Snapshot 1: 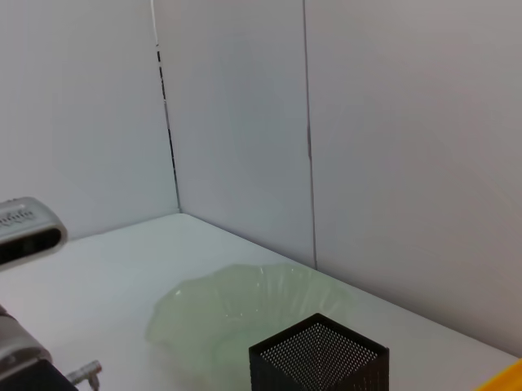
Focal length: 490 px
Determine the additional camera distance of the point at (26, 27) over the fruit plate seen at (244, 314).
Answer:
22.0 cm
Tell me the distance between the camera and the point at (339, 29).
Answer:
60.6 cm
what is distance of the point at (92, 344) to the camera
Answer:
58.6 cm
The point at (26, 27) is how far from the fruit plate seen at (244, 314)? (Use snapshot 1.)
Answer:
60.2 cm
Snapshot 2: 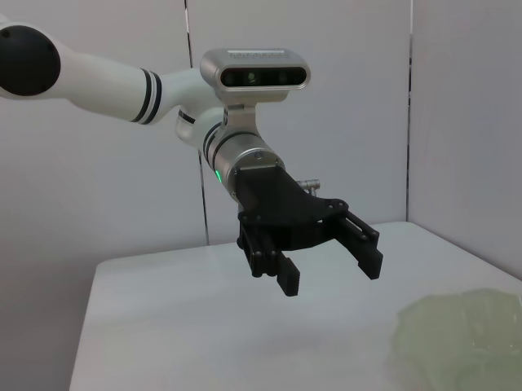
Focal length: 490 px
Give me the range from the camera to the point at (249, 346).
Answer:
57.2 cm
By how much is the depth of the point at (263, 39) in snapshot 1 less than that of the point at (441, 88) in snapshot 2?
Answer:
13.7 cm
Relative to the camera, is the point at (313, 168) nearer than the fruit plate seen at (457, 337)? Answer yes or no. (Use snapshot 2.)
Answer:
No
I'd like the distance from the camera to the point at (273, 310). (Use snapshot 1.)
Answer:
60.1 cm
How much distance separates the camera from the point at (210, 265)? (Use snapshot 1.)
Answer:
77.5 cm
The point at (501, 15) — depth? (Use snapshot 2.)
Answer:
70.4 cm
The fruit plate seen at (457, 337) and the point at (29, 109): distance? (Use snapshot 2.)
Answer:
70.1 cm
